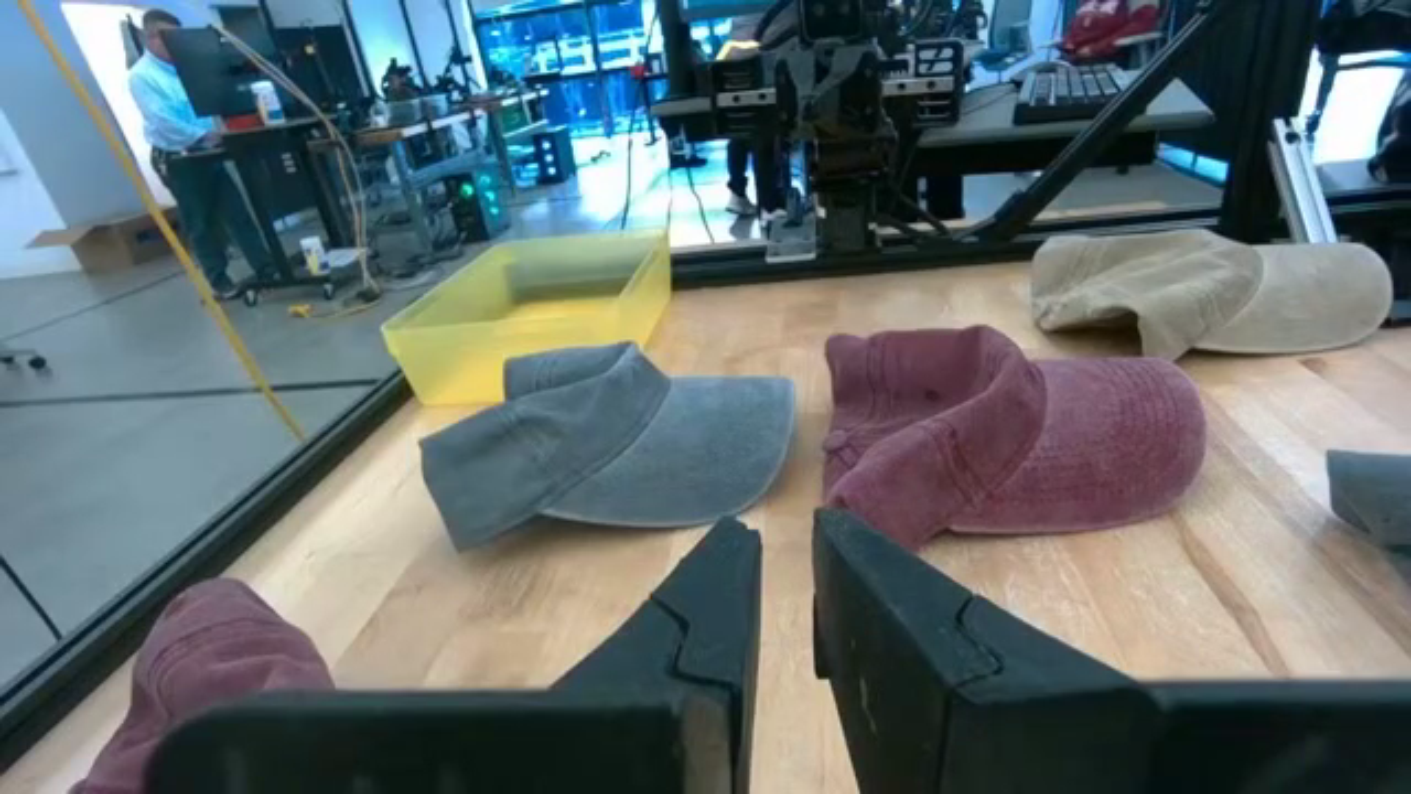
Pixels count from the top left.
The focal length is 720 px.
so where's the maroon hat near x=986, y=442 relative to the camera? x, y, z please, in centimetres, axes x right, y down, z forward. (12.7, 1.8, 32.9)
